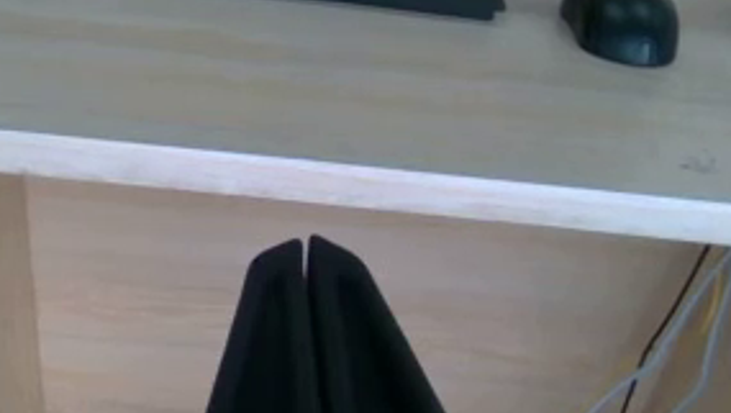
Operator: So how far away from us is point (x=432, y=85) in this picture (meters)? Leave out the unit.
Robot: 0.399
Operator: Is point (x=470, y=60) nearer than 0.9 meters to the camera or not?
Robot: yes
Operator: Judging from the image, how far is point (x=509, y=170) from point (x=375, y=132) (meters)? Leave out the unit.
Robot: 0.055
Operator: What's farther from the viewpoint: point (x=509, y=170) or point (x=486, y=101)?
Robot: point (x=486, y=101)
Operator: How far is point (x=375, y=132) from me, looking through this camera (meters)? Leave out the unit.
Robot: 0.349
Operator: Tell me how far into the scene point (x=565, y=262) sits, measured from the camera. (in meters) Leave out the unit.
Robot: 0.893
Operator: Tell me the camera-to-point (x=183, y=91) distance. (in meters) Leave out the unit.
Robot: 0.356
